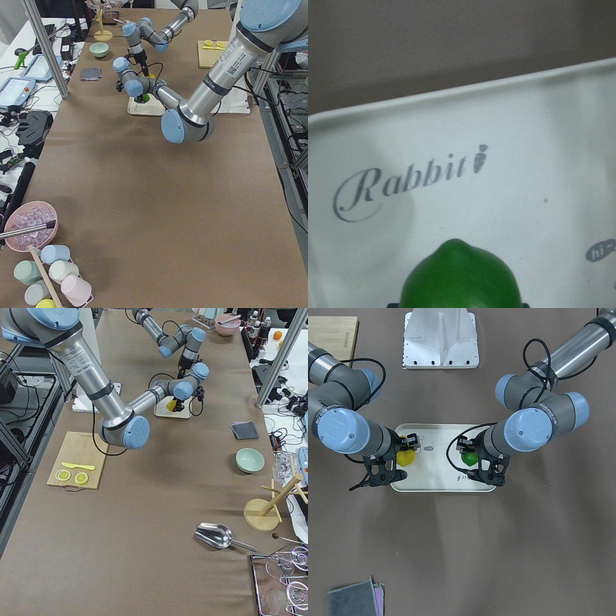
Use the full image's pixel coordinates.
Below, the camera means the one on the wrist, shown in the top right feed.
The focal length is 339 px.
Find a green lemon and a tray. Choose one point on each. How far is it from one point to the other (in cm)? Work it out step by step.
Green lemon: at (460, 277), depth ≈ 12.0 cm
Tray: at (528, 149), depth ≈ 20.5 cm
Offset across the image ≈ 6.4 cm
Depth offset = 20.5 − 12.0 = 8.5 cm
Total distance = √(offset across the image² + depth offset²) = √(6.4² + 8.5²) = 10.6 cm
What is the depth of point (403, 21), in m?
0.16
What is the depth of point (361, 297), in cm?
19.0
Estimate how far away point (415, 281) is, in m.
0.13
